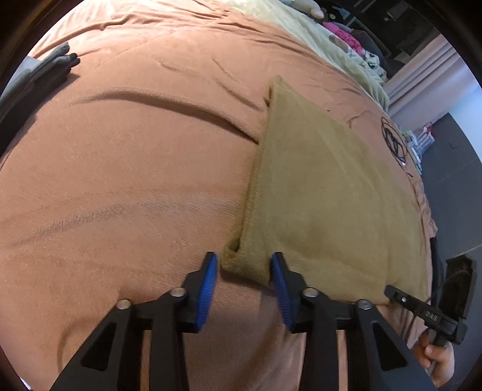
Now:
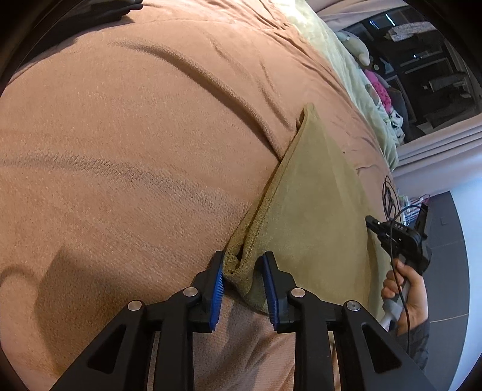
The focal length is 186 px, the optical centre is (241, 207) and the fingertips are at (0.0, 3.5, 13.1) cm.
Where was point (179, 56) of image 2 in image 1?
[129, 91]
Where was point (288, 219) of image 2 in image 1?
[280, 197]
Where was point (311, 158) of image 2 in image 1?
[289, 130]
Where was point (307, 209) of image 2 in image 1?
[298, 181]
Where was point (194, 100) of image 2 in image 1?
[156, 123]
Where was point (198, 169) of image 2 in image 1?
[178, 183]
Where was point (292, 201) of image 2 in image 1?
[281, 179]
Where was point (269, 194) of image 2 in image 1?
[253, 181]
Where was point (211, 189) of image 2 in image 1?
[194, 196]
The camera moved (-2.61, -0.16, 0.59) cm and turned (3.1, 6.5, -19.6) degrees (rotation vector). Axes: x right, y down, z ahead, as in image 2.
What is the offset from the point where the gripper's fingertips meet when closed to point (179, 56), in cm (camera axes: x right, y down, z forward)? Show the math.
Same point in image 1: (129, 91)
Lens distortion: too large to triangulate
Depth by eye ≈ 14.5 cm
Right of the camera ≈ -6.8 cm
Down from the camera ≈ -16.5 cm
From the fingertips = (right, down, depth) - fingertips = (-6.8, -16.5, 14.5) - (0.0, 3.5, 13.1) = (-6.8, -20.0, 1.4) cm
Would closing now pinch that exact spot? no
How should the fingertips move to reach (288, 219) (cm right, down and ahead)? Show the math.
Same point in image 1: (280, 197)
Lens distortion: small
With the camera's turn undone = (280, 197) rotated by (-3.1, -6.5, 19.6) degrees = (258, 217)
Disparity in x = 258 - 288 = -30 px
Pixels from centre = 258 - 241 = 17 px
Depth = (focal length · move right - pixels from centre · move ahead) / disparity = (186 · (-2.61) - 17 · 0.59) / (-30) = (-485.46 - 10.03) / (-30) = -495.49 / (-30) = 16.5 cm
Right of the camera = (x - centre x) · depth / focal length = (288 - 241) · 16.5 / 186 = 4.2 cm
Down from the camera = (y - centre y) · depth / focal length = (219 - 207) · 16.5 / 186 = 1.1 cm
From the fingertips = (right, down, depth) - fingertips = (4.2, 1.1, 16.5) - (0.0, 3.5, 13.1) = (4.2, -2.4, 3.4) cm
Would closing now pinch that exact spot? no
